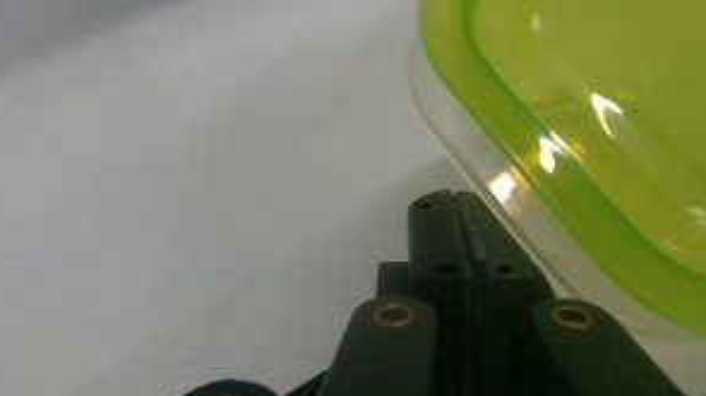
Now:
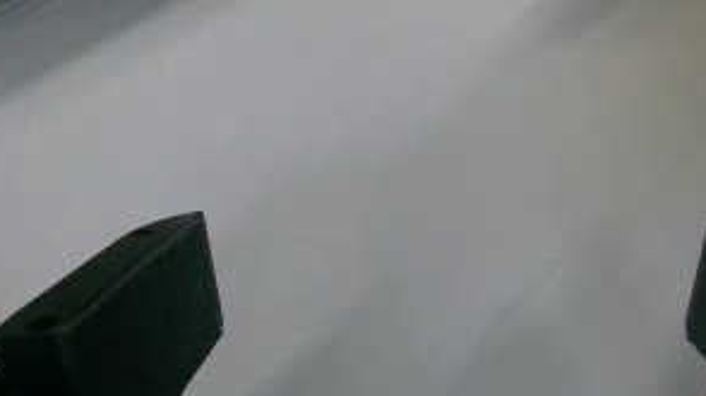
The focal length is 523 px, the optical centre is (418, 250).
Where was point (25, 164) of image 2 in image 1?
[195, 83]
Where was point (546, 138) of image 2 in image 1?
out of view
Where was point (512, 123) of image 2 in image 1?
[700, 136]
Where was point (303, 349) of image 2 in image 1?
hidden
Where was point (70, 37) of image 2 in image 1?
out of view
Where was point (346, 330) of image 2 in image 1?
hidden
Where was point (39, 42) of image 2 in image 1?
out of view
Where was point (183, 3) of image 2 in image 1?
out of view
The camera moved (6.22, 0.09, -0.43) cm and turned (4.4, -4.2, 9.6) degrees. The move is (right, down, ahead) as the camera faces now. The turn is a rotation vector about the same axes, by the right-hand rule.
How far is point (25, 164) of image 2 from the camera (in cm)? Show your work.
Same point in image 1: (195, 83)
Lens distortion: small
Without the rotation = (195, 83) rotated by (-4.4, 4.2, -9.6) degrees = (222, 164)
Disparity in x = 222 − 25 = 197 px
Pixels from centre = 222 − 418 = -196 px
Depth = (focal length × move right − pixels from centre × move ahead) ÷ disparity = (523 × 6.22 − (-196) × (-0.43)) ÷ 197 = (3253.06 − 84.28) ÷ 197 = 3168.78 ÷ 197 = 16.1 cm
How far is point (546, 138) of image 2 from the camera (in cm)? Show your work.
Same point in image 1: out of view, so can't triangulate
Estimated depth ≈ 15.4 cm
